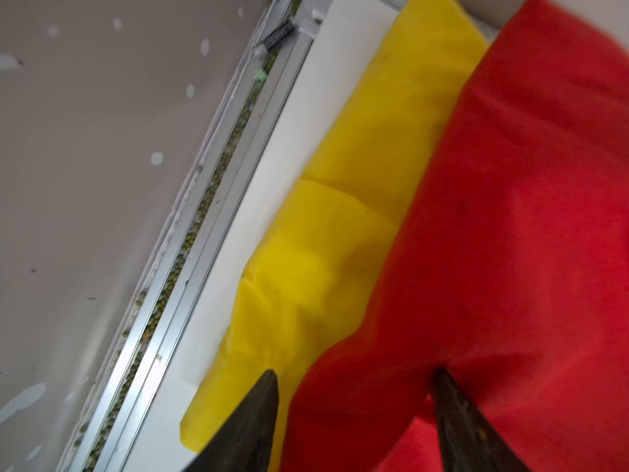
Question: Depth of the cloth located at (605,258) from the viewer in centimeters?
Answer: Approx. 10.0 cm.

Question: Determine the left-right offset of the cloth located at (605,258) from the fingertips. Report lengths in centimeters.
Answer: Right: 9.6 cm.

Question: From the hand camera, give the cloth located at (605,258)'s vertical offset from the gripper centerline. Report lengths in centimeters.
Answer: Up: 3.4 cm.

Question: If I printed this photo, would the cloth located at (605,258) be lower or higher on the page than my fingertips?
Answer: Higher.

